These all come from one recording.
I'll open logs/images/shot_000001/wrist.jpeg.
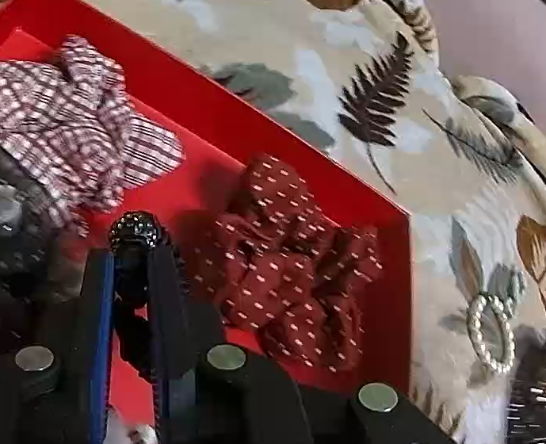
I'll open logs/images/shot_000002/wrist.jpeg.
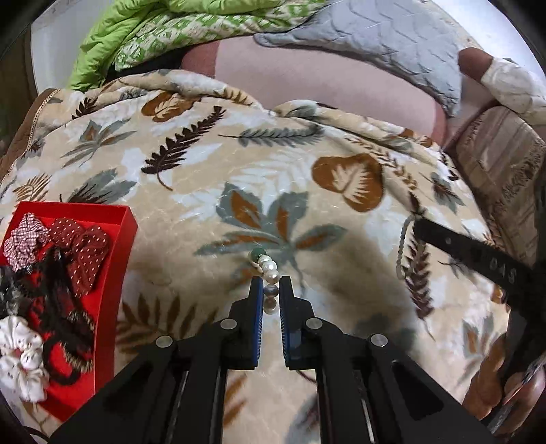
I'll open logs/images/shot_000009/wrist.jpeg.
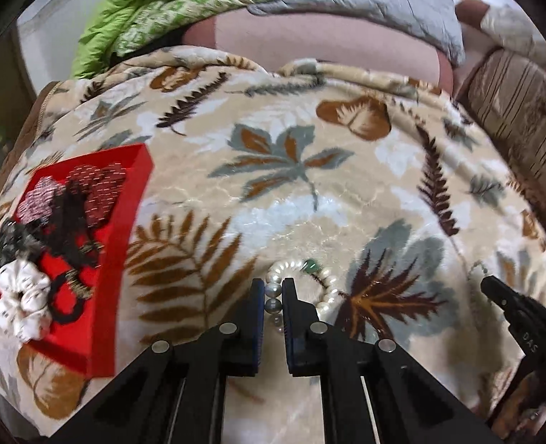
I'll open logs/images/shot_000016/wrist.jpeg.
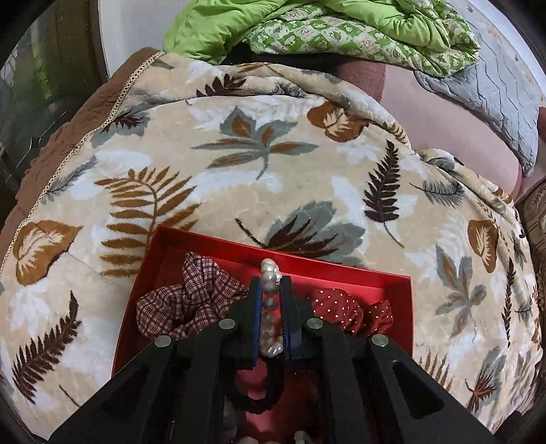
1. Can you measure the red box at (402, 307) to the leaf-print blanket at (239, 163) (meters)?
0.246m
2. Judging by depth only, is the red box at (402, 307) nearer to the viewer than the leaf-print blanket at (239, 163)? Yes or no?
yes
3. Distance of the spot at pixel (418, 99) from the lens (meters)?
0.309m
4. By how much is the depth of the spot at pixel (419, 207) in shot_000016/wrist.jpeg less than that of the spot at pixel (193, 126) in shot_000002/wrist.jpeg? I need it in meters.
0.054m
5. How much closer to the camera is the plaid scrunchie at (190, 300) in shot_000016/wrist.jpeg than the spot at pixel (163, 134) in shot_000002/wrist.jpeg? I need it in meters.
0.168m
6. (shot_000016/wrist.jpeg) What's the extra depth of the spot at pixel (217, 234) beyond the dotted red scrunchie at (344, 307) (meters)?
0.051m
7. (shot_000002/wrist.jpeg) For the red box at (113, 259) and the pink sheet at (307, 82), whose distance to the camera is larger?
the pink sheet
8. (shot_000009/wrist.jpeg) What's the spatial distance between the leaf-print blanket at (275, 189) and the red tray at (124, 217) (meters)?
0.150m
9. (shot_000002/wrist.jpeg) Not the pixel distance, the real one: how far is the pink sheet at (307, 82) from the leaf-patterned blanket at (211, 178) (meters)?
0.334m
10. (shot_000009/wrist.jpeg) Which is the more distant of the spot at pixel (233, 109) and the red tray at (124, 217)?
the spot at pixel (233, 109)
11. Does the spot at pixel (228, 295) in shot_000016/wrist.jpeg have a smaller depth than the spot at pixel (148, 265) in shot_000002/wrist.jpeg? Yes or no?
yes
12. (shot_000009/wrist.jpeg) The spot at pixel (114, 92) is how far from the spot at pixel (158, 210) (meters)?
0.405m
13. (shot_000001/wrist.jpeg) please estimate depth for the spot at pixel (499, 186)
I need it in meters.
0.479m
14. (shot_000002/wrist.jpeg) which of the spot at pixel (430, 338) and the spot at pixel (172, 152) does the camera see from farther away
the spot at pixel (172, 152)
